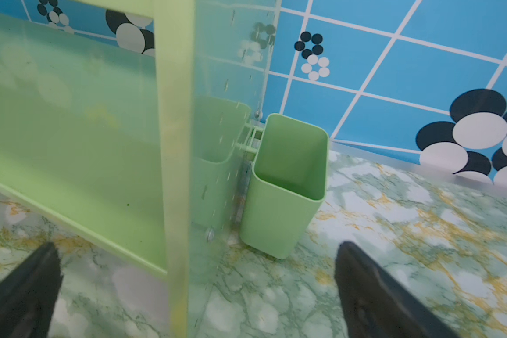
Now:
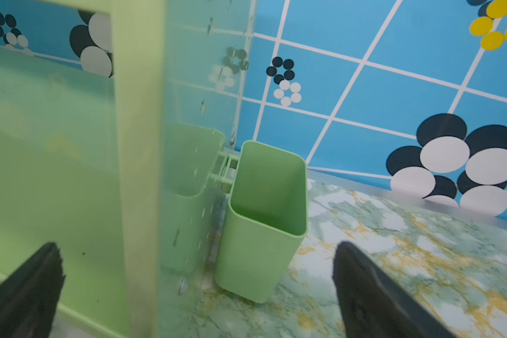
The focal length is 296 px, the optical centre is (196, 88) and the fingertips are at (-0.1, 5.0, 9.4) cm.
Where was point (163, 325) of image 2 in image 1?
[193, 271]
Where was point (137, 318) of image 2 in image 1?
[172, 262]
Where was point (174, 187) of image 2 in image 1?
[202, 153]
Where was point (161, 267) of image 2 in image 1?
[192, 224]
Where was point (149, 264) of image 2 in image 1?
[182, 221]
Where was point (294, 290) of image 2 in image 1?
[313, 250]
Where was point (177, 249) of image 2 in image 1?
[205, 202]
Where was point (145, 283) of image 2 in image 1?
[179, 236]
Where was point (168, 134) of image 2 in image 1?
[197, 112]
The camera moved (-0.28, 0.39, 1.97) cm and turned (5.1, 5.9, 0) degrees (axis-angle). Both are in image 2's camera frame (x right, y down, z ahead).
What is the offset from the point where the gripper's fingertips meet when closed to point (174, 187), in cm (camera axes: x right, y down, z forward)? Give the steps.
In image 1: (202, 153)
Lens distortion: small
Without the rotation = (202, 153) rotated by (-5.1, -5.9, 0) degrees = (171, 182)
Parallax in y = 182 − 187 = -5 px, too small to triangulate
Depth by eye ≈ 10.0 cm
Right of the camera = (x − centre x) × depth ÷ focal length = (174 − 196) × 10.0 ÷ 296 = -0.7 cm
Down from the camera = (y − centre y) × depth ÷ focal length = (187 − 88) × 10.0 ÷ 296 = 3.3 cm
From the fingertips = (right, down, depth) − fingertips = (-0.7, 3.3, 10.0) − (-0.1, 5.0, 9.4) = (-0.6, -1.7, 0.6) cm
Is that point where the fingertips would close? maybe
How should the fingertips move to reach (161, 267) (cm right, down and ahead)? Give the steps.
In image 1: (192, 224)
Lens distortion: small
Without the rotation = (192, 224) rotated by (-5.1, -5.9, 0) degrees = (160, 258)
Parallax in y = 258 − 267 = -9 px, too small to triangulate
Depth by eye ≈ 10.5 cm
Right of the camera ≈ -1.3 cm
Down from the camera ≈ 6.0 cm
From the fingertips = (right, down, depth) − fingertips = (-1.3, 6.0, 10.5) − (-0.1, 5.0, 9.4) = (-1.2, 1.0, 1.1) cm
Is that point where the fingertips would close? maybe
